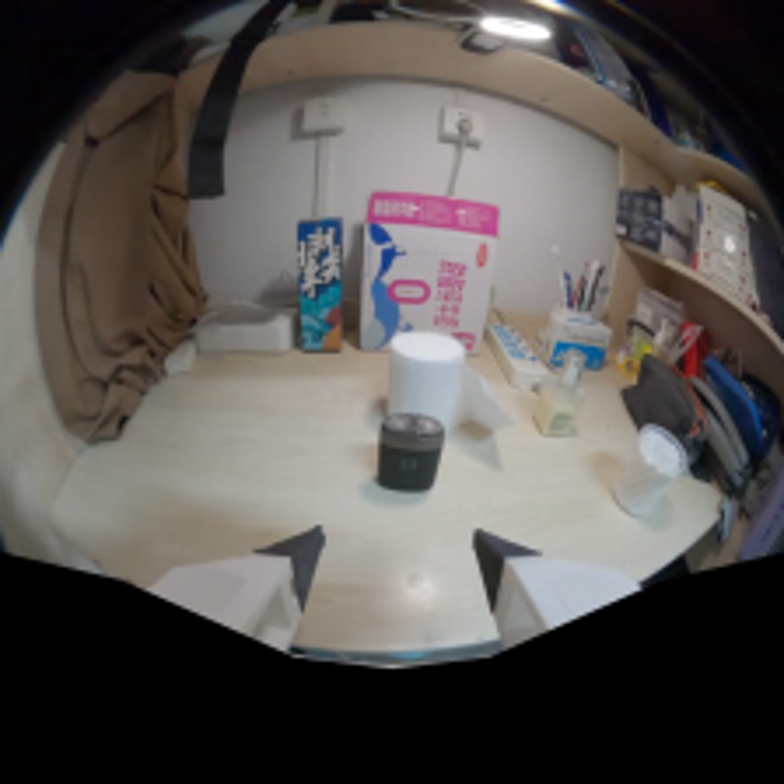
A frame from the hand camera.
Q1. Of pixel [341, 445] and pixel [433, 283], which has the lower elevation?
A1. pixel [341, 445]

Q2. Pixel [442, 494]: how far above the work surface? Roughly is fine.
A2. around 0.00 meters

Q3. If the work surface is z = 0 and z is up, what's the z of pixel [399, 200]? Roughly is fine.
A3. around 0.27 meters

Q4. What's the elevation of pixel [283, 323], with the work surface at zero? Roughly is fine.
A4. around 0.06 meters

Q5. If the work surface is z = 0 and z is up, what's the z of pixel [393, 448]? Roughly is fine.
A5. around 0.06 meters

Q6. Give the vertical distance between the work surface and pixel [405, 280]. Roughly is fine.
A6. around 0.14 meters

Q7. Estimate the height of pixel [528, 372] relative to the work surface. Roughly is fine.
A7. around 0.03 meters

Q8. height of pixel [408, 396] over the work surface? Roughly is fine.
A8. around 0.06 meters

